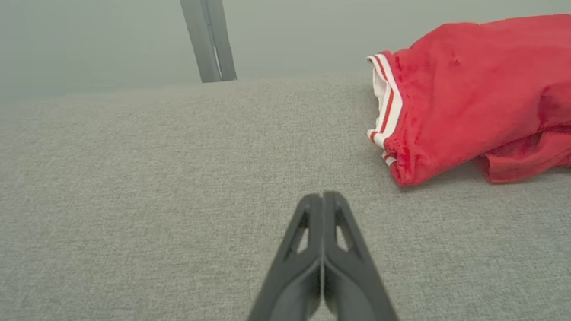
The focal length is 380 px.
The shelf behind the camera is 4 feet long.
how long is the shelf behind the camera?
The shelf is 4 feet long.
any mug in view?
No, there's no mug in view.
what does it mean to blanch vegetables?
boil briefly, then chill in ice water
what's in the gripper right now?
nothing, it's empty
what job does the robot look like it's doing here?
It looks like it's handling laundry, maybe picking up or folding the cloth item.
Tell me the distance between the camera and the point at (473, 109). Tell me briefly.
Close to 24.6cm.
